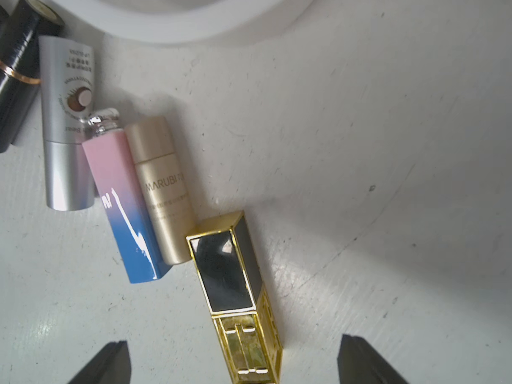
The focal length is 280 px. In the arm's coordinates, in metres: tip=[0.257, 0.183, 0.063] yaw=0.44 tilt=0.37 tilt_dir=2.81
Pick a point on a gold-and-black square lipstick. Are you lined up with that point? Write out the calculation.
Gold-and-black square lipstick: pixel (232, 283)
Spot straight below the gripper: (237, 292)
Error right in the image ≈ -0.002 m
Error up in the image ≈ 0.004 m
Image right, in the arm's axes = (cos(yaw), sin(yaw)) = (cos(0.44), sin(0.44)) = (0.905, 0.426)
Image up, in the arm's axes = (-sin(yaw), cos(yaw)) = (-0.426, 0.905)
Move = error right · image right + error up · image up = -0.002 · (0.905, 0.426) + 0.004 · (-0.426, 0.905) = (-0.004, 0.003) m
New position = tip + move = (0.257, 0.183) + (-0.004, 0.003) = (0.253, 0.186) m
Length of the move = √((-0.004)² + 0.003²) = 0.005 m
Lined up (within 0.02 m)? 0.005 < 0.02, so yes
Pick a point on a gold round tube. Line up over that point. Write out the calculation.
Gold round tube: pixel (166, 191)
Spot straight below the gripper: (237, 292)
Error right in the image ≈ -0.035 m
Error up in the image ≈ 0.040 m
Image right, in the arm's axes = (cos(yaw), sin(yaw)) = (cos(0.44), sin(0.44)) = (0.905, 0.426)
Image up, in the arm's axes = (-sin(yaw), cos(yaw)) = (-0.426, 0.905)
Move = error right · image right + error up · image up = -0.035 · (0.905, 0.426) + 0.040 · (-0.426, 0.905) = (-0.049, 0.021) m
New position = tip + move = (0.257, 0.183) + (-0.049, 0.021) = (0.208, 0.204) m
Length of the move = √((-0.049)² + 0.021²) = 0.053 m
Lined up already (within 0.02 m)? 0.053 ≥ 0.02, so no
